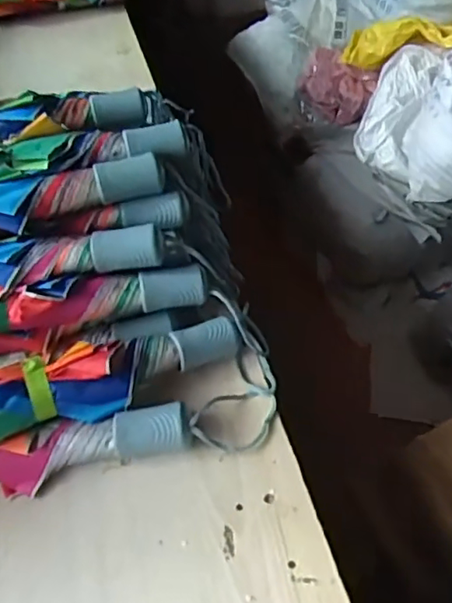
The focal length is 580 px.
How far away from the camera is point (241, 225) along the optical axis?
4.889 ft

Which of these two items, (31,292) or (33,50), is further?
(33,50)

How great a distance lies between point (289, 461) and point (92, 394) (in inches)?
6.51

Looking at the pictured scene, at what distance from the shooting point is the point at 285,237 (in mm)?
1502

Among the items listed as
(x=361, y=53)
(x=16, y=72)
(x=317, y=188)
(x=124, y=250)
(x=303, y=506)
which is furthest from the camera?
(x=317, y=188)

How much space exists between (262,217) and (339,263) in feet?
0.784

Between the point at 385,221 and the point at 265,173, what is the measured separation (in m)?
0.337

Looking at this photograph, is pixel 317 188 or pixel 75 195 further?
pixel 317 188

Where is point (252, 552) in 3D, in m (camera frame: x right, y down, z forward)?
(0.020, 0.177, 0.433)

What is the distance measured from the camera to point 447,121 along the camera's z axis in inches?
44.57

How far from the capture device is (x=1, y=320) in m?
0.492

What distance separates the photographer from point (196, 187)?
55.2 centimetres

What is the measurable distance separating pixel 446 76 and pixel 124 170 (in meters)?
0.873

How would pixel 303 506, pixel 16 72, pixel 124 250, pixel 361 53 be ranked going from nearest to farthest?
pixel 303 506 < pixel 124 250 < pixel 16 72 < pixel 361 53

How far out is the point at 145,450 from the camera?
478 millimetres

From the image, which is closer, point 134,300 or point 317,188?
point 134,300

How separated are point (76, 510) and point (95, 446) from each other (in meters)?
0.046

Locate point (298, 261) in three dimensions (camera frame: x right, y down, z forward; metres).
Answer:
(0.190, -0.108, 1.504)

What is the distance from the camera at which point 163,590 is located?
418mm

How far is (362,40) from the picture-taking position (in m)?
1.386

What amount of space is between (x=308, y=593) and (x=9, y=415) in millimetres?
250

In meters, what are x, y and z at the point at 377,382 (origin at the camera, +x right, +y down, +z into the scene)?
(0.346, 0.181, 1.323)

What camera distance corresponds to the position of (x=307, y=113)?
5.040 feet
